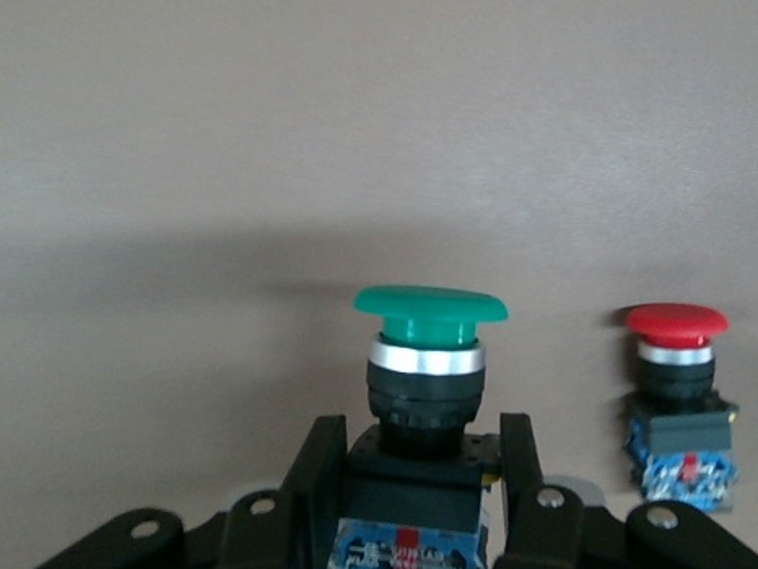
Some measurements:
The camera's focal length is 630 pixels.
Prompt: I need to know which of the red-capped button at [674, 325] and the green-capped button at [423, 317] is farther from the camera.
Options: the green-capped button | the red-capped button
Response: the red-capped button

